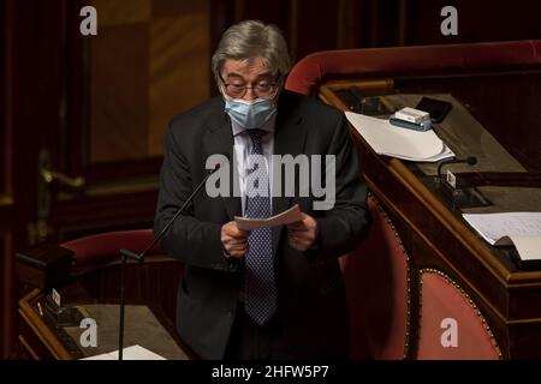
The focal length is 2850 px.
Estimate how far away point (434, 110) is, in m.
8.64
